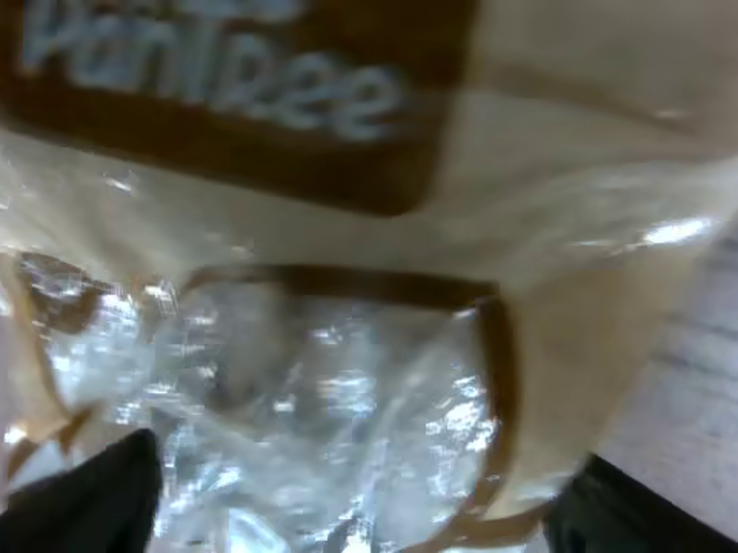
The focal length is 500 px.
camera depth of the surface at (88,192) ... 4.6 in
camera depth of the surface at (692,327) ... 3.6 in
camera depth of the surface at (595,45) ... 2.8 in
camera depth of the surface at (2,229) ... 5.4 in
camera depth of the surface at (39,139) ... 4.5 in
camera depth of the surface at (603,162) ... 3.1 in
